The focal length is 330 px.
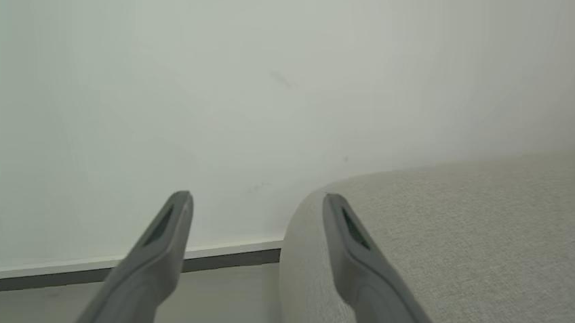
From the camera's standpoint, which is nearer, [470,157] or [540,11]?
[540,11]

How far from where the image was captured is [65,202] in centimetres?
64.7

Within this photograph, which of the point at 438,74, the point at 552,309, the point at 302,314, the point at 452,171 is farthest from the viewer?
the point at 438,74

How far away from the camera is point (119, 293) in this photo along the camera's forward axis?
0.219 feet

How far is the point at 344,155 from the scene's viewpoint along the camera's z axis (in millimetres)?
705

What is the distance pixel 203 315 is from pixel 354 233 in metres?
0.675

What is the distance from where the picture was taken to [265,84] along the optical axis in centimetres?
61.9

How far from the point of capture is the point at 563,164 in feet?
1.322

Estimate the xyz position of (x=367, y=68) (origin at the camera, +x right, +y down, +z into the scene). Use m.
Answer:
(0.145, -0.173, 0.636)

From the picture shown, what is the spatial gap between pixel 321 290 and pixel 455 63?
0.540m

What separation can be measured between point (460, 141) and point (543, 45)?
0.750ft

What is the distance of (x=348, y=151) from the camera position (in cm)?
70.2

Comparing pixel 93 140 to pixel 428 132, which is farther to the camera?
pixel 428 132

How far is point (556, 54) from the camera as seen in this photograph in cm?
67.4

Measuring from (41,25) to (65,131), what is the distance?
0.187 meters

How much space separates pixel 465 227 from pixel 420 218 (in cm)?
4.2

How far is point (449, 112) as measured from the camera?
69.8 cm

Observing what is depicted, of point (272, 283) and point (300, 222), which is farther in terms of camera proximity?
point (272, 283)

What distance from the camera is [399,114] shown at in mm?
684

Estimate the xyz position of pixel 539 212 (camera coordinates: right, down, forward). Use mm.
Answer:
(243, 49, 328)

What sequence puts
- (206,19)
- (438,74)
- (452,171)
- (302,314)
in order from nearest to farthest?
(302,314)
(452,171)
(206,19)
(438,74)

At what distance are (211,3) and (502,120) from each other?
24.72 inches

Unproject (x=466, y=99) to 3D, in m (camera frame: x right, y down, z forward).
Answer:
(0.355, -0.123, 0.691)
